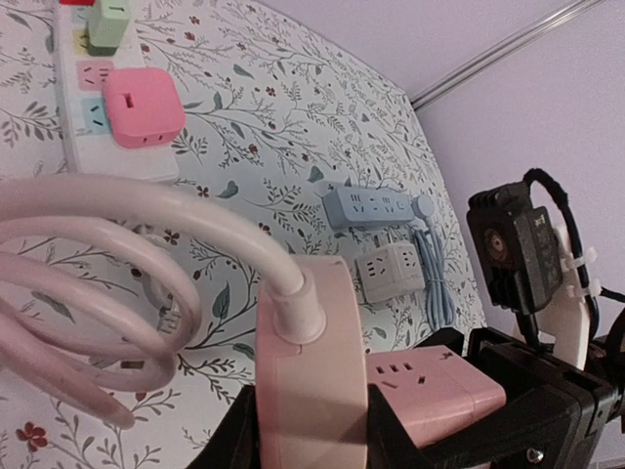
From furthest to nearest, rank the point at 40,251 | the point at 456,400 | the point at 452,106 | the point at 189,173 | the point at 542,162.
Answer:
the point at 452,106 > the point at 542,162 > the point at 189,173 > the point at 40,251 > the point at 456,400

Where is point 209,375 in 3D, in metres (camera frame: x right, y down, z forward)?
(-0.074, 0.108, 0.224)

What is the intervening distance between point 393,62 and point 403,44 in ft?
0.192

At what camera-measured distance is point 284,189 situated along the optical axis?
354mm

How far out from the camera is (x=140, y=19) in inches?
11.51

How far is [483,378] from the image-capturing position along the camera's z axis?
10.9cm

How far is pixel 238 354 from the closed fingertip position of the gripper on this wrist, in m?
0.171

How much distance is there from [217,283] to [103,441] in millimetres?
150

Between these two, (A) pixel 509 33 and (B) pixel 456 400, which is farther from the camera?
(A) pixel 509 33

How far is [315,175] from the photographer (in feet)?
1.310

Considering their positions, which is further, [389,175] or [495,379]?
[389,175]

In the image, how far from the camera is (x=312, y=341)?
8.0cm

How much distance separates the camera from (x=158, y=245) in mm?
235

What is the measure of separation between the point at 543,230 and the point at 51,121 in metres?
0.321

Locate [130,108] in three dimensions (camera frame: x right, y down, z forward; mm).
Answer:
(-128, -86, 204)

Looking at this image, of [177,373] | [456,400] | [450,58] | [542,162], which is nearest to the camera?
[456,400]

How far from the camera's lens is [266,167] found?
347 mm

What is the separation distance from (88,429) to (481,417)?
21.5 centimetres

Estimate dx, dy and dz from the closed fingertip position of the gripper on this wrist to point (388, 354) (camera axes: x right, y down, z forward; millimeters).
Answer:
(35, 3, 48)

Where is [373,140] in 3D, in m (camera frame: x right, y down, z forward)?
(0.109, -0.153, 0.548)

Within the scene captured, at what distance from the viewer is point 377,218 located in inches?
16.05

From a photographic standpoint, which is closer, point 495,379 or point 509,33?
point 495,379

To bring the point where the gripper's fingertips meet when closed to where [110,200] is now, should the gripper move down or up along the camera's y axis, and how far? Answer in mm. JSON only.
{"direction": "up", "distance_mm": 57}

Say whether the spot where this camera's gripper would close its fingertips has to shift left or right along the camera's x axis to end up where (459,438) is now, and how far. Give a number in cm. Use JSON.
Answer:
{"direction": "right", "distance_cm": 5.1}

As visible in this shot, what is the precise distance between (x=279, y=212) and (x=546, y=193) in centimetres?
61.5

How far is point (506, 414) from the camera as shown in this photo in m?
0.091

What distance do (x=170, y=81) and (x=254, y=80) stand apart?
178 mm
